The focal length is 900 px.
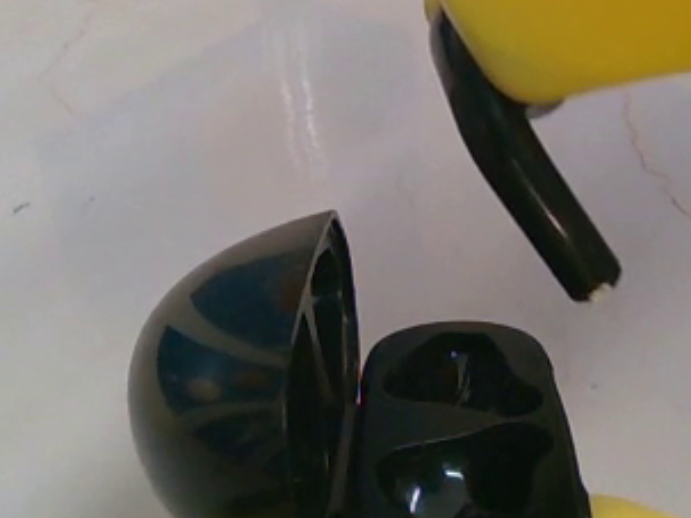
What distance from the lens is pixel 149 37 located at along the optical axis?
1.543ft

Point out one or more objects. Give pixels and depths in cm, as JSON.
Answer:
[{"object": "black charging case", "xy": [466, 459], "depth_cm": 8.3}, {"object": "black earbud", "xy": [523, 163], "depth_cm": 8.1}]

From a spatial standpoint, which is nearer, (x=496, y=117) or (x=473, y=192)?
(x=496, y=117)

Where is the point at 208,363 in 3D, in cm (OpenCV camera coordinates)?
(-1.0, 0.8, 7.0)

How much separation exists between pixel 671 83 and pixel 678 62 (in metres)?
0.353

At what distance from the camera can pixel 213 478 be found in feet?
0.219

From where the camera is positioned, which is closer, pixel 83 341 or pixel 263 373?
pixel 263 373

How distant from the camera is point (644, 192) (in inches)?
12.58

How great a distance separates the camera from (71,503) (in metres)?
0.230

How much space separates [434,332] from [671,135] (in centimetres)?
28.6

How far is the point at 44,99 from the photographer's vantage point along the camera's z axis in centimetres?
41.8

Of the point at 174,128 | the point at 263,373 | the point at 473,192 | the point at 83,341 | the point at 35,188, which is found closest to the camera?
the point at 263,373

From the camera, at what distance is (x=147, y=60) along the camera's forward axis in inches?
17.54

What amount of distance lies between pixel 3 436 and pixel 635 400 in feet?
0.550

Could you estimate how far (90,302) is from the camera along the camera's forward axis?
293 mm

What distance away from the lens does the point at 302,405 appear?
0.072 metres

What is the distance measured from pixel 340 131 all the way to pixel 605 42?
30.8 cm

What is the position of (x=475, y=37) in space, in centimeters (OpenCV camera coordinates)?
(1.1, -1.9, 7.6)
